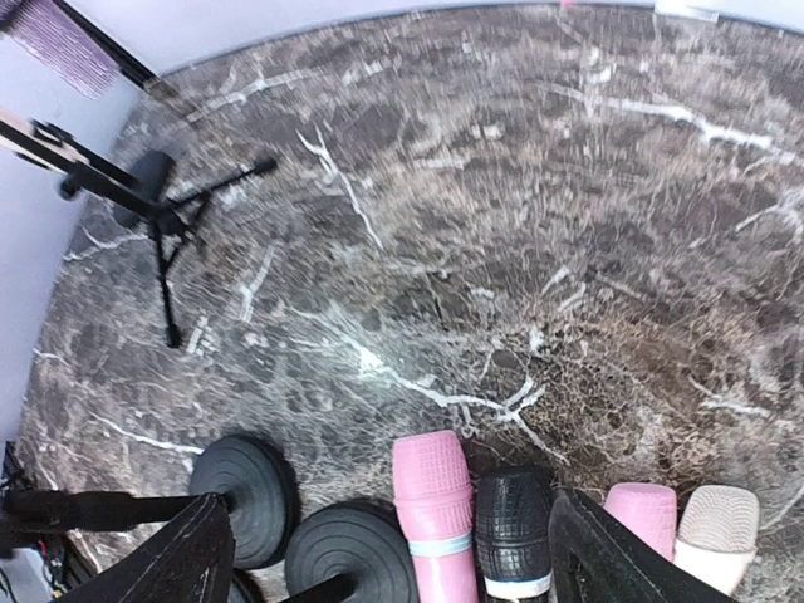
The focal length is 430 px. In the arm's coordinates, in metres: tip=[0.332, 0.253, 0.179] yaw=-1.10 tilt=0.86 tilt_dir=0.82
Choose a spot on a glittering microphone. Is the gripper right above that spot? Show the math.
Glittering microphone: at (431, 471)
Spot straight below the gripper: (487, 479)
Gap right in the image ≈ -0.030 m
Gap up in the image ≈ 0.005 m
Image right, in the arm's axes = (cos(yaw), sin(yaw)) = (cos(-1.10), sin(-1.10)) = (0.454, -0.891)
Image up, in the arm's axes = (-sin(yaw), cos(yaw)) = (0.891, 0.454)
Move = gap right × image right + gap up × image up = -0.030 × (0.454, -0.891) + 0.005 × (0.891, 0.454) = (-0.009, 0.029) m
Goal = tip + move = (0.332, 0.253) + (-0.009, 0.029) = (0.323, 0.282) m
Length of the move = √((-0.009)² + 0.029²) = 0.030 m
Lined up (within 0.02 m)? 0.030 ≥ 0.02, so no
